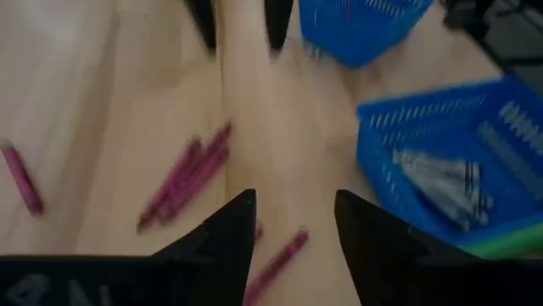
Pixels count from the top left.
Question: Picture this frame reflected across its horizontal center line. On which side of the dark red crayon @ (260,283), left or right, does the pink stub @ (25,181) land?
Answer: left

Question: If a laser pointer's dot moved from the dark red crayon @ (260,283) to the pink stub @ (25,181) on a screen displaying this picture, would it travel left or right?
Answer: left

